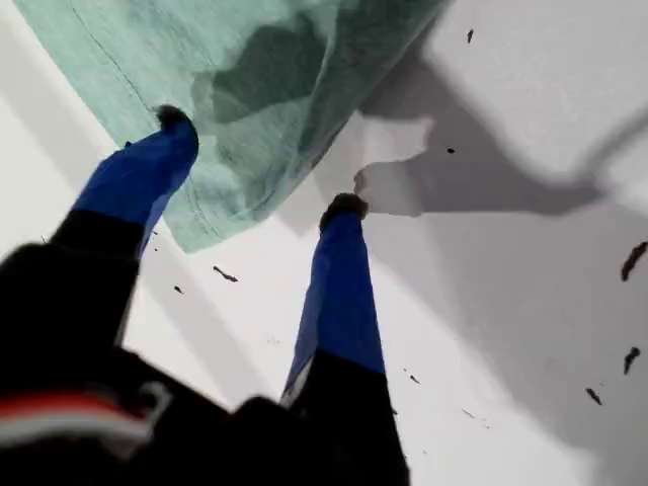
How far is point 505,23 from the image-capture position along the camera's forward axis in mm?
106

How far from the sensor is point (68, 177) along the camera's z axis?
222mm

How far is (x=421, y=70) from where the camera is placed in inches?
4.70

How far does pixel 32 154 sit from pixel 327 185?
5.98 inches

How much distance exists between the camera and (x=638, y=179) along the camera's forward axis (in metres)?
0.110

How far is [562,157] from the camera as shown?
0.376ft

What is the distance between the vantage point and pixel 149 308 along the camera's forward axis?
0.814 feet

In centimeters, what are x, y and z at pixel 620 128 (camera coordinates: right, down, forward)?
(6.3, -2.4, 10.6)

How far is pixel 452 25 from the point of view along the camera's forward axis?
11.1 centimetres

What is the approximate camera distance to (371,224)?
15.1 centimetres

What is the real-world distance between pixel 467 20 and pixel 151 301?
0.193 metres

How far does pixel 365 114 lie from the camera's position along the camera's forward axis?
0.132m

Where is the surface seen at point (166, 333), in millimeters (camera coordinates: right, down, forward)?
(-78, 46, 253)

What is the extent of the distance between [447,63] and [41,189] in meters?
0.202

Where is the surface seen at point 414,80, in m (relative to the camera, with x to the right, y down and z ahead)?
(0.023, -0.040, 0.122)
